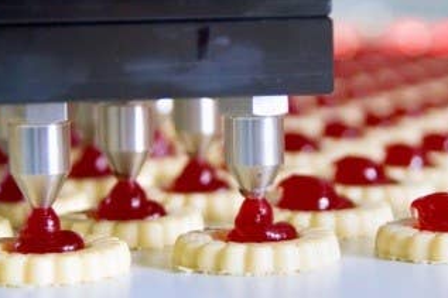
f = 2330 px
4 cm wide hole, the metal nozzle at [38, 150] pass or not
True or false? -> True.
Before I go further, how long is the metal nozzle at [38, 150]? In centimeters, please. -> The longest measurement of the metal nozzle at [38, 150] is around 2.9 cm.
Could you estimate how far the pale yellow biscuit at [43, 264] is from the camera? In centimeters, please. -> The distance from the camera to the pale yellow biscuit at [43, 264] is 66.5 cm.
